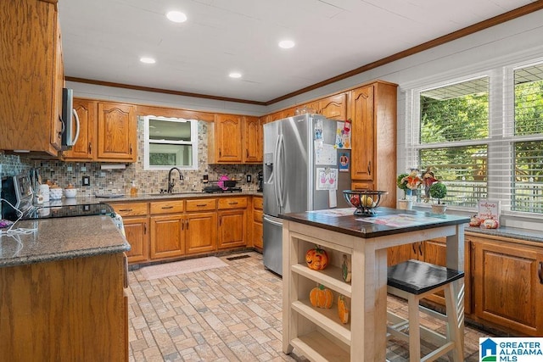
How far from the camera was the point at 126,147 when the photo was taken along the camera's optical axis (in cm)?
438

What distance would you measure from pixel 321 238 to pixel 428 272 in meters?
0.72

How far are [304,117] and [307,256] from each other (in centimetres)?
179

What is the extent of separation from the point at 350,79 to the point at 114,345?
379 centimetres

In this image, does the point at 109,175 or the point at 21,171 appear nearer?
the point at 21,171

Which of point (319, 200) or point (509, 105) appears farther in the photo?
point (319, 200)

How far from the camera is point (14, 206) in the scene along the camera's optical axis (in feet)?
7.49

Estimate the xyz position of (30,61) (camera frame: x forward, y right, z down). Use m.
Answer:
(1.54, -1.19, -0.59)

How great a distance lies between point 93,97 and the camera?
4.34m

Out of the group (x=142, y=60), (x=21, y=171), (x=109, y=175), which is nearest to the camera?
(x=21, y=171)

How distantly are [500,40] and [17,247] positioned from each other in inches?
143

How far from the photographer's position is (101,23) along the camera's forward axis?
8.89ft

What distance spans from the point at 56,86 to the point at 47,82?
0.17 metres

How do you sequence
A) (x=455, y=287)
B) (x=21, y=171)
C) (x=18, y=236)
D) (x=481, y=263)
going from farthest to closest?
(x=21, y=171)
(x=481, y=263)
(x=455, y=287)
(x=18, y=236)

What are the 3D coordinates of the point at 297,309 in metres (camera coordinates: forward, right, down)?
(2.10, 0.17, 0.87)

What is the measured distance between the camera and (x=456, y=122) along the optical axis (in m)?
3.04

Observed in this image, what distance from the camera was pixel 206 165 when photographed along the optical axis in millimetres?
5324

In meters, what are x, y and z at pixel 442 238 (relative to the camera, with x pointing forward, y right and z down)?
(2.69, 1.47, 0.50)

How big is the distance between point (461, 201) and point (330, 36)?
6.62ft

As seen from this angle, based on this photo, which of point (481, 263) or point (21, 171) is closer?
point (481, 263)

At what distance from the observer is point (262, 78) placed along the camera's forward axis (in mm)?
4332

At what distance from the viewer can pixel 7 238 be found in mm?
1564

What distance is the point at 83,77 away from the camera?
421cm
